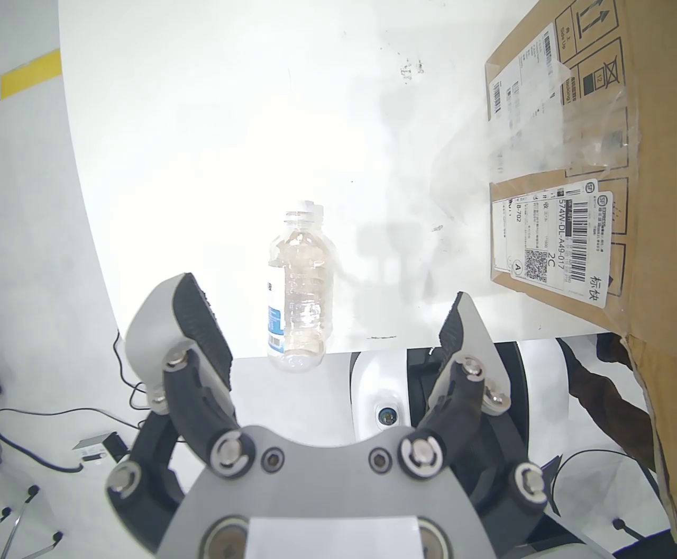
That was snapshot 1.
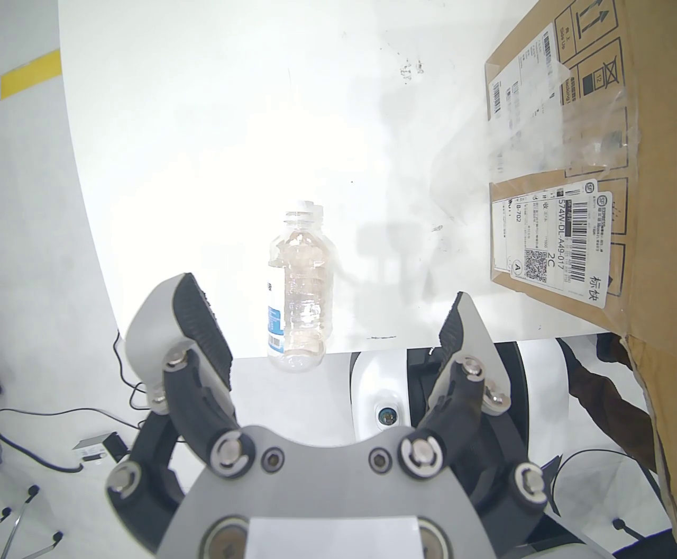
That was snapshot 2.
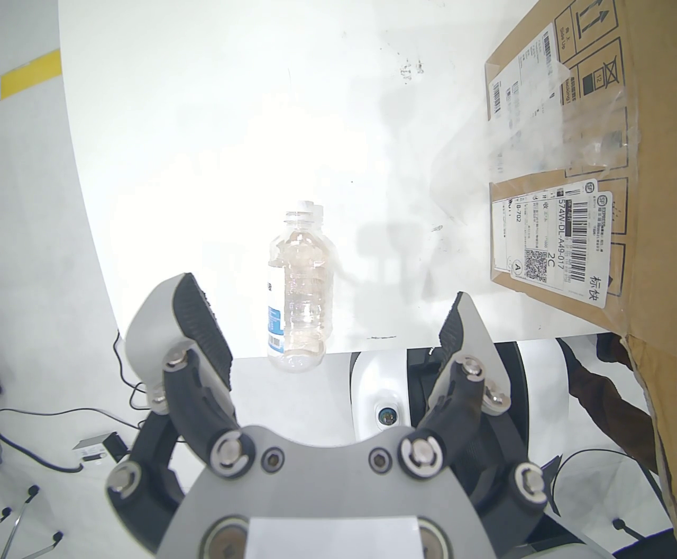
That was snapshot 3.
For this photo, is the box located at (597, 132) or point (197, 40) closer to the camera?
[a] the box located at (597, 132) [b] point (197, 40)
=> [a] the box located at (597, 132)
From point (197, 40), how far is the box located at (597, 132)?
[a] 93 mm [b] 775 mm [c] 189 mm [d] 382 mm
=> [d] 382 mm
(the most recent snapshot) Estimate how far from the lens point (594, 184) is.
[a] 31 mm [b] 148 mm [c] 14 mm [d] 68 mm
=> [b] 148 mm
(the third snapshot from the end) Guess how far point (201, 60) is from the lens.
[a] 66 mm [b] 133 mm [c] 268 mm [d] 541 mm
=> [c] 268 mm
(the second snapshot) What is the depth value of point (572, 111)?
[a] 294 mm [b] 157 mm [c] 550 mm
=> [b] 157 mm
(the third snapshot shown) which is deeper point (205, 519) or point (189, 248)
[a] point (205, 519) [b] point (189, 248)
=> [b] point (189, 248)
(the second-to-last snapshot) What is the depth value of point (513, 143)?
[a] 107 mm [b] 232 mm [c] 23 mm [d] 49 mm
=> [b] 232 mm
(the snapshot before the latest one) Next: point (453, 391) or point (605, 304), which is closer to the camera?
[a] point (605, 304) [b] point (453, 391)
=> [b] point (453, 391)
